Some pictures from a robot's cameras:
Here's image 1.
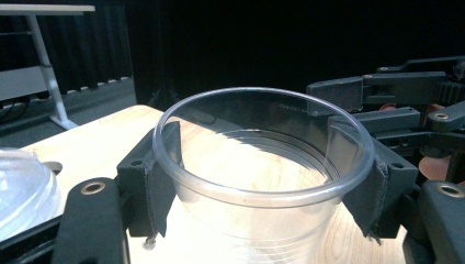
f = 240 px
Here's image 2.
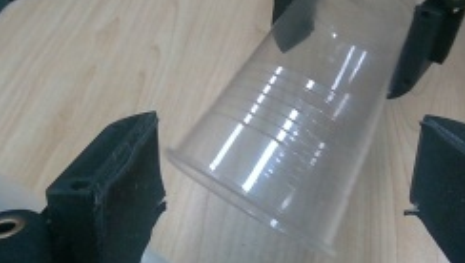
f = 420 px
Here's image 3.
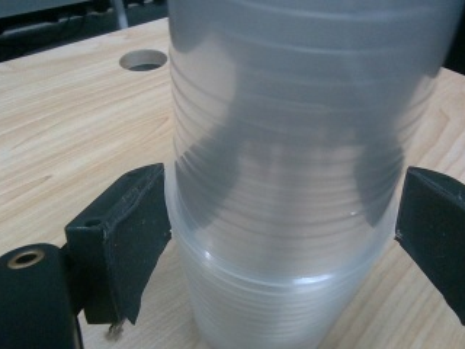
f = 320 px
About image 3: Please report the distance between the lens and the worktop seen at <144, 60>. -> 363 millimetres
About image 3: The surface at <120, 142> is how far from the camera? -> 252 millimetres
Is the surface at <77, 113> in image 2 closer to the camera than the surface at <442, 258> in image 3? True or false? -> False
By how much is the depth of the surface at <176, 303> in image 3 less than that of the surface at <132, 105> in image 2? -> 183 millimetres
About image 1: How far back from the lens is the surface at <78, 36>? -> 1938 millimetres
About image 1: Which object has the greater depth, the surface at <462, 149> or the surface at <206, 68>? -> The surface at <206, 68>
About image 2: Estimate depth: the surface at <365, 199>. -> 238 millimetres
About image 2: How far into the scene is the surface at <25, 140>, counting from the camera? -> 362 millimetres
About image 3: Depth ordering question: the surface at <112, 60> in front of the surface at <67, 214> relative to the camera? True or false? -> False
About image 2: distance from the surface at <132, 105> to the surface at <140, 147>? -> 265 millimetres
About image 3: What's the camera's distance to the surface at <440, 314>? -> 156 millimetres
